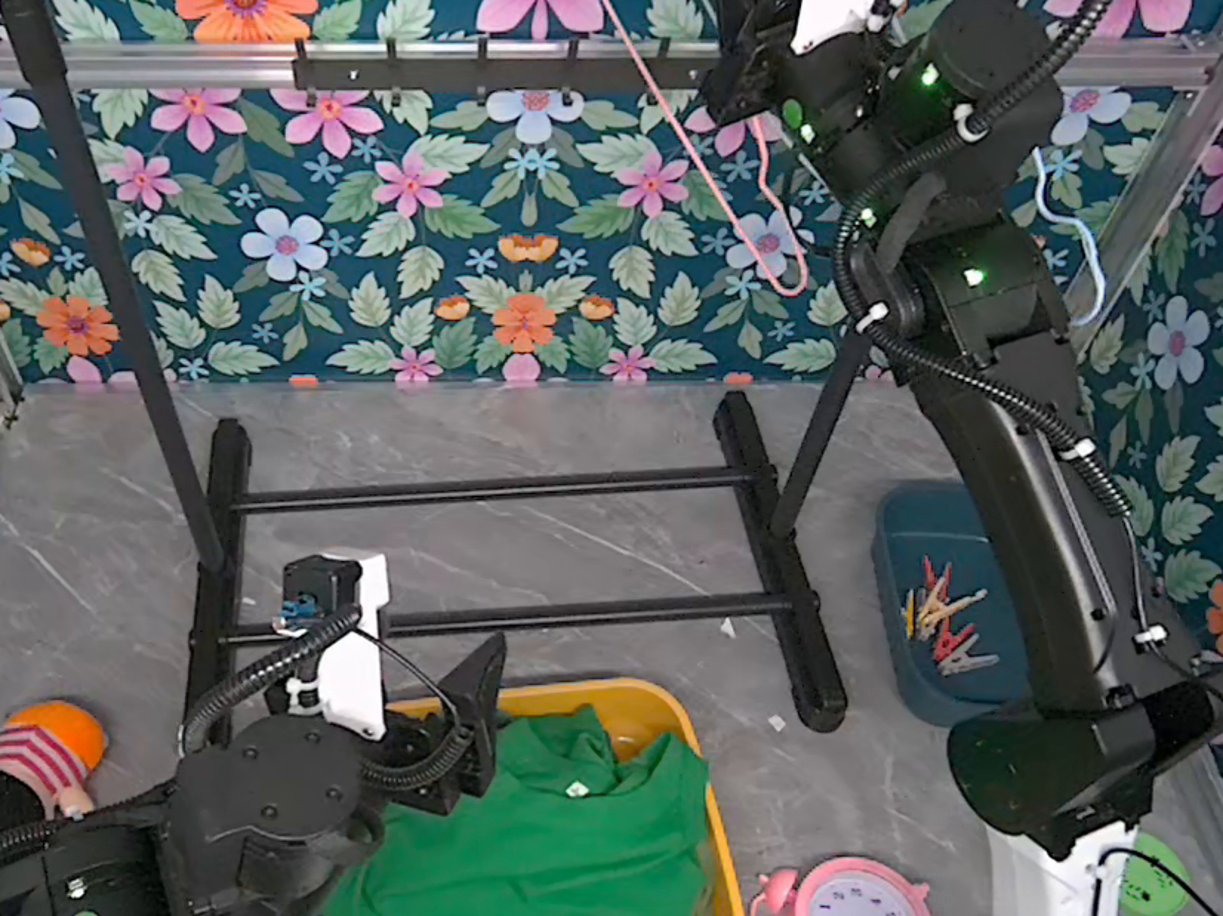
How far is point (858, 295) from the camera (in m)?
0.56
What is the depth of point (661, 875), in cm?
78.6
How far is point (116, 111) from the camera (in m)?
1.00
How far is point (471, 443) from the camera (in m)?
1.18
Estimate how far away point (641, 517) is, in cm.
111.9
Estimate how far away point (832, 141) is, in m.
0.58
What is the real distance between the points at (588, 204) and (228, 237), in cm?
36.7
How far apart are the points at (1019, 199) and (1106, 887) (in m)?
0.74
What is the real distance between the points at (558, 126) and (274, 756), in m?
0.75
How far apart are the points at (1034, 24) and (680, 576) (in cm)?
65.2
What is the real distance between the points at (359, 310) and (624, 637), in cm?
45.8
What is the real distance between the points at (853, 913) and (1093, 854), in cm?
29.9
